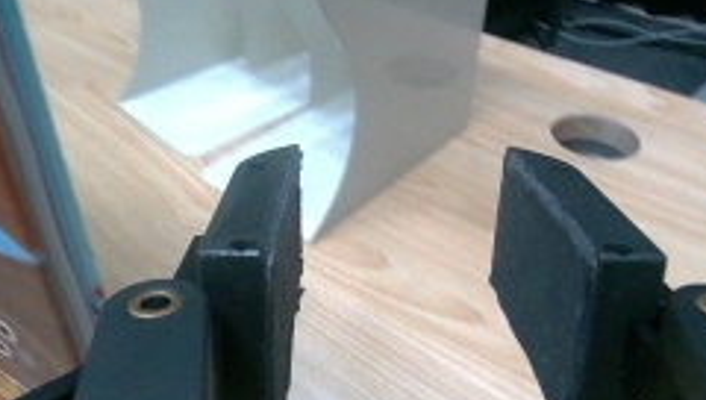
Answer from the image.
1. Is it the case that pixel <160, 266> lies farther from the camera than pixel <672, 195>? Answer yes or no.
no
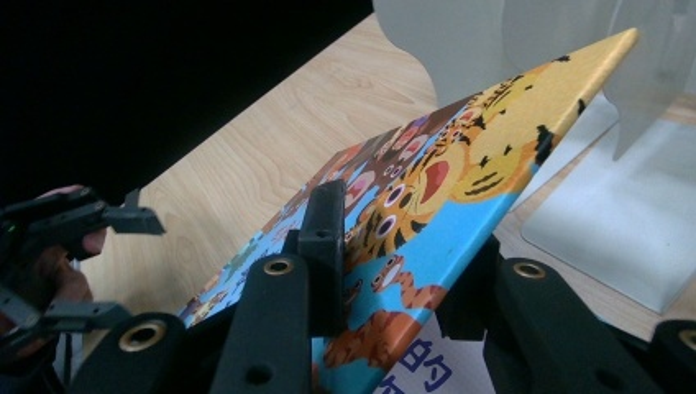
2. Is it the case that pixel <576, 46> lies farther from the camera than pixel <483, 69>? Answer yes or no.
no
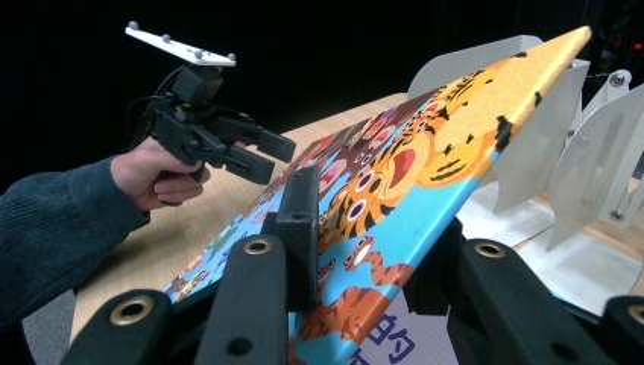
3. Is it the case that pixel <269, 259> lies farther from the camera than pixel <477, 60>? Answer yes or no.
no
